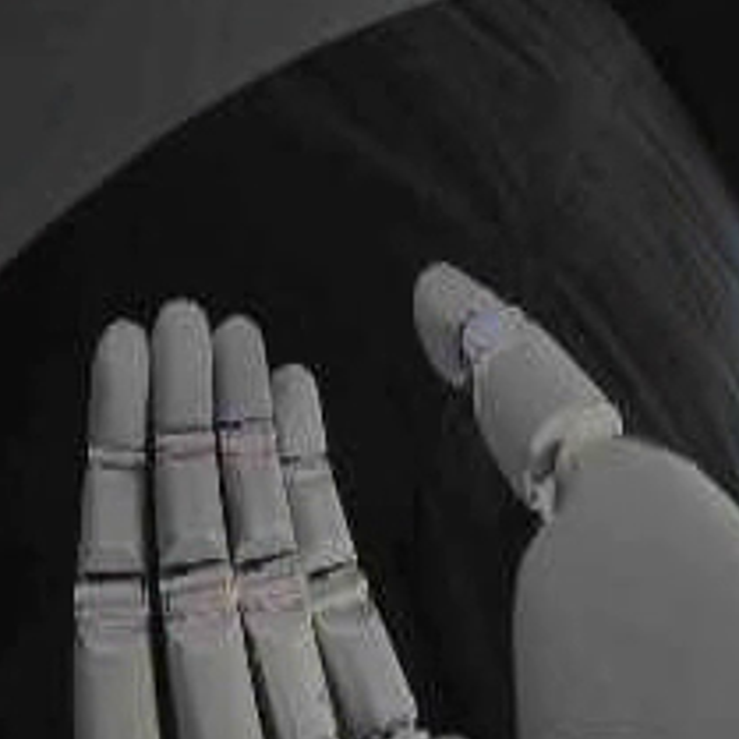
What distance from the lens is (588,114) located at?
5.544 feet

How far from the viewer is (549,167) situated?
4.284 feet

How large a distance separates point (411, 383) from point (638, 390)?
0.799 meters

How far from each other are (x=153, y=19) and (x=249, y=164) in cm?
52.0

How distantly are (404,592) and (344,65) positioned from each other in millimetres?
841

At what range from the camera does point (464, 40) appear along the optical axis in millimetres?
1314

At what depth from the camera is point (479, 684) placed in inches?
22.51

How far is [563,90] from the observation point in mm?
1621

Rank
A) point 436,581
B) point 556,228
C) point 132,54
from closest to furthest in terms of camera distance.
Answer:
point 132,54, point 436,581, point 556,228

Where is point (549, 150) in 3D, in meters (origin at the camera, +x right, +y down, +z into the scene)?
(0.528, -0.548, 1.354)

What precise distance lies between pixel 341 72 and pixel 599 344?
31.30 inches

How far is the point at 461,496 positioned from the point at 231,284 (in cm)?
40.3

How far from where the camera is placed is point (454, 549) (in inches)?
25.25

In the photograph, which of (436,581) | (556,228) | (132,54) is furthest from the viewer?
(556,228)

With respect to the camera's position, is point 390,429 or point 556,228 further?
point 556,228

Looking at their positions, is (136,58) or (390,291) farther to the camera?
(390,291)

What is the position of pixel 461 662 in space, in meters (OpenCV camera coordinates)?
(0.118, 0.308, 0.572)

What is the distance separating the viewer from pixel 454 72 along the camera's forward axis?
120.6 cm

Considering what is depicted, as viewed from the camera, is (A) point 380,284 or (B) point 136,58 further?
(A) point 380,284

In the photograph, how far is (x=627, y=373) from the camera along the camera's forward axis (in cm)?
116.8

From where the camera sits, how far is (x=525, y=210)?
114.2 centimetres

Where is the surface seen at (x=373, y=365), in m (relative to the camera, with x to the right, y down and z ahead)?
(0.005, -0.004, 0.699)

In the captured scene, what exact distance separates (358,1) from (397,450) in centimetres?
44.7
